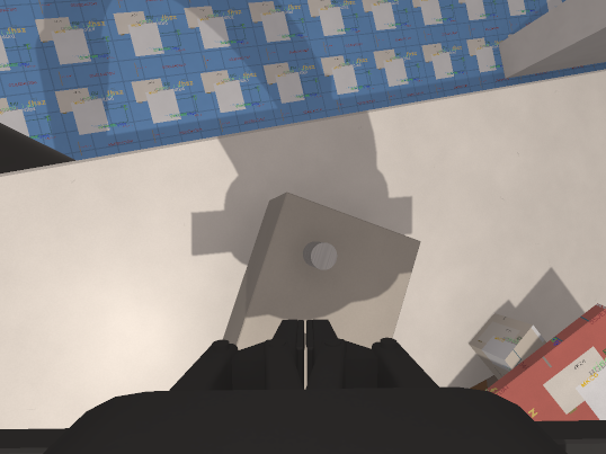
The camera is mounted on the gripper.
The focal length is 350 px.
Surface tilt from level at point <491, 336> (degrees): 90
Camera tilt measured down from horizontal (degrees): 76
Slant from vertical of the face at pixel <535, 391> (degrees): 74
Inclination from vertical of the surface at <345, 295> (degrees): 90
